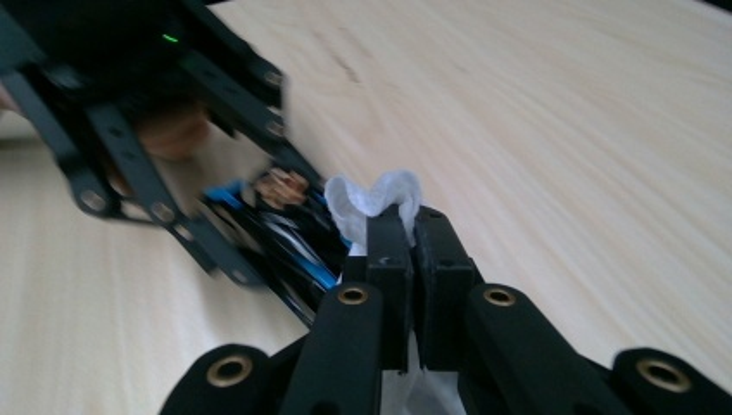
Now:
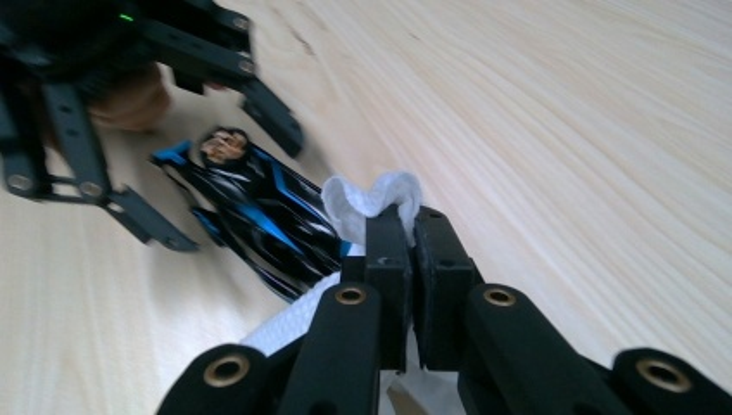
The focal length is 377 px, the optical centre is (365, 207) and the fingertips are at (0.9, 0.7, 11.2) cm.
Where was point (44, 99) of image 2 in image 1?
[89, 122]
